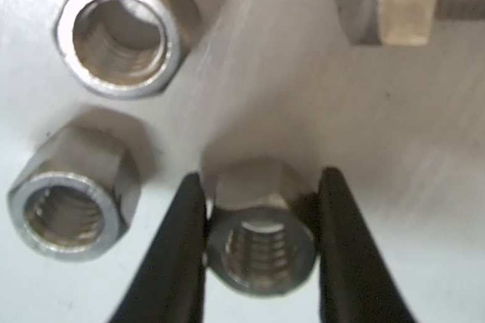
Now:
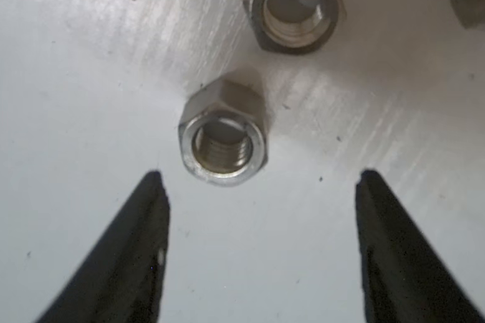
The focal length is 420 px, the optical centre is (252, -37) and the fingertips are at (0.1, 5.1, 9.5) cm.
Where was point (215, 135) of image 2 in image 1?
[60, 198]
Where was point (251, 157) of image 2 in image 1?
[104, 225]
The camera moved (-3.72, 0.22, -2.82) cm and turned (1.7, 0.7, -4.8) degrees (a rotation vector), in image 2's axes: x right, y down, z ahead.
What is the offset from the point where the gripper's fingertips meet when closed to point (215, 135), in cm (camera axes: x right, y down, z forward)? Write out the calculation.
Same point in image 1: (60, 198)
Lens distortion: small
With the camera's turn undone = (60, 198) rotated by (-1.7, -0.7, 4.8) degrees = (30, 198)
Disparity in x = 30 − 215 = -185 px
Pixels from centre = 30 − 252 = -222 px
Depth = (focal length × move right − pixels from centre × move ahead) ÷ disparity = (420 × (-3.72) − (-222) × (-2.82)) ÷ (-185) = (-1562.4 − 626.04) ÷ (-185) = -2188.44 ÷ (-185) = 11.8 cm
Right of the camera ≈ -1.0 cm
Down from the camera ≈ 4.5 cm
Offset = (right, down, depth) − fingertips = (-1.0, 4.5, 11.8) − (0.1, 5.1, 9.5) = (-1.1, -0.6, 2.3) cm
Between the fingers? no
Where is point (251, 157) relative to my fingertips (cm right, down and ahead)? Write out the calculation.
Same point in image 1: (104, 225)
Lens distortion: small
With the camera's turn undone = (104, 225) rotated by (-1.7, -0.7, 4.8) degrees = (73, 230)
Disparity in x = 73 − 251 = -178 px
Pixels from centre = 73 − 252 = -179 px
Depth = (focal length × move right − pixels from centre × move ahead) ÷ disparity = (420 × (-3.72) − (-179) × (-2.82)) ÷ (-178) = (-1562.4 − 504.78) ÷ (-178) = -2067.18 ÷ (-178) = 11.6 cm
Right of the camera ≈ 0.0 cm
Down from the camera ≈ 5.0 cm
Offset = (right, down, depth) − fingertips = (0.0, 5.0, 11.6) − (0.1, 5.1, 9.5) = (-0.1, -0.1, 2.1) cm
Between the fingers? no
